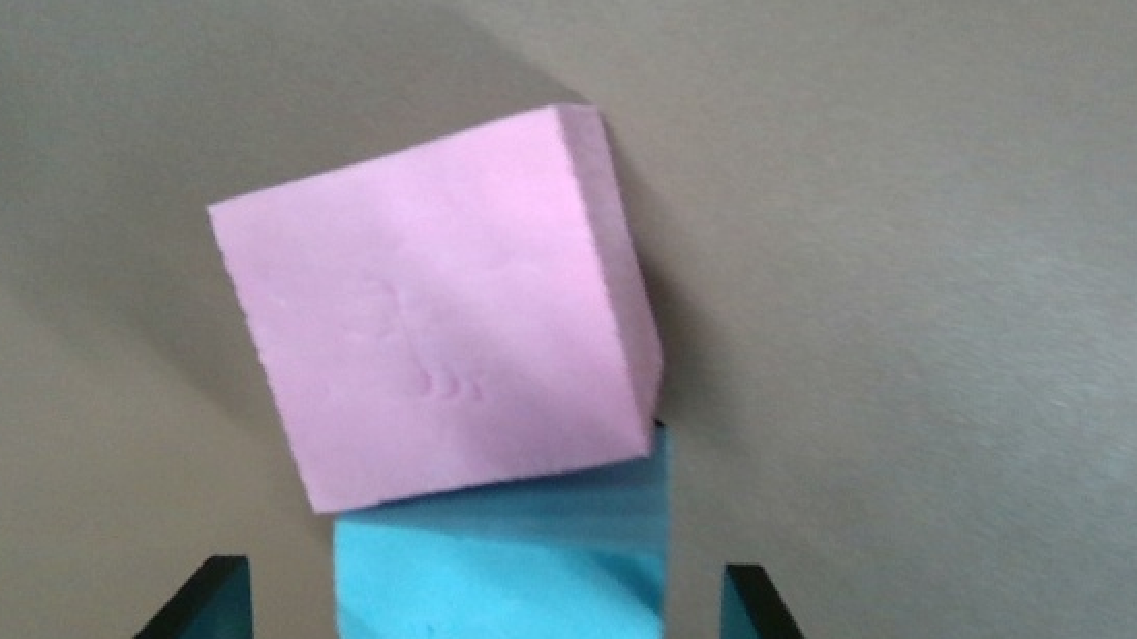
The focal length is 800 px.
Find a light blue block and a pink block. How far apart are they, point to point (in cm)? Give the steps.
Light blue block: at (501, 635), depth ~ 14.7 cm
Pink block: at (439, 305), depth ~ 13.2 cm
Offset across the image ~ 6.1 cm
Depth offset = 14.7 - 13.2 = 1.5 cm
Straight-line distance = sqrt(offset across the image**2 + depth offset**2) = sqrt(6.1**2 + 1.5**2) = 6.3 cm
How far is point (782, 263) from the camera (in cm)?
18.1
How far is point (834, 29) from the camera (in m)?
0.17
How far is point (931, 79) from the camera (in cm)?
16.7
